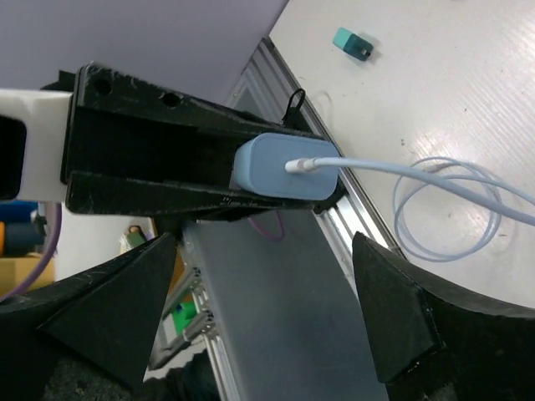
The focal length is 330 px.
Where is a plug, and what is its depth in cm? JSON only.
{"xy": [261, 175], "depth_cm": 14.4}
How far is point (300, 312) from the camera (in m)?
0.57
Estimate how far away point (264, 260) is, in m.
0.66
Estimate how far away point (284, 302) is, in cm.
60.7
